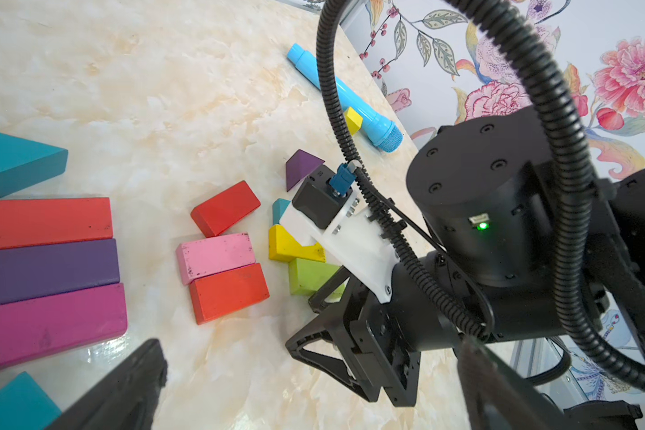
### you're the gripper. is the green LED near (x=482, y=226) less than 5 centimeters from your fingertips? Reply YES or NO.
NO.

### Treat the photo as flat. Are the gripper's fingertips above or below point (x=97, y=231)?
Below.

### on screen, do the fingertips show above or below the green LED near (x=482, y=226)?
Below.

